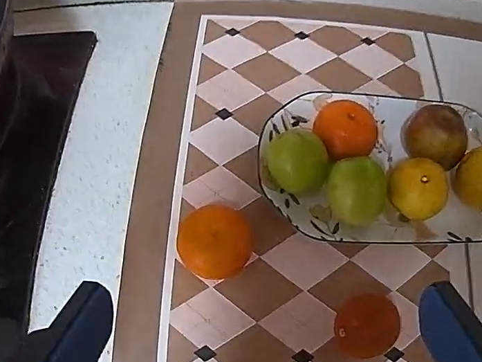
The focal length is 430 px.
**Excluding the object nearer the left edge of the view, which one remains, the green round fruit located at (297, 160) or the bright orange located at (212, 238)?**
the green round fruit

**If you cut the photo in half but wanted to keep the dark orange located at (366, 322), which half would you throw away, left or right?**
left

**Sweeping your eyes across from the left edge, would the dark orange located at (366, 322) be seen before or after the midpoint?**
after

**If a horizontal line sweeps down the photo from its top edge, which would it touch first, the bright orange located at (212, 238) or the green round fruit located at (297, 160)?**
the green round fruit

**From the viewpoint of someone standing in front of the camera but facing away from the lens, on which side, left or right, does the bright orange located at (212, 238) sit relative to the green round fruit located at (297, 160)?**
left

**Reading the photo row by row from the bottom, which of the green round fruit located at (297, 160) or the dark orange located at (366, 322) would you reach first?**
the dark orange

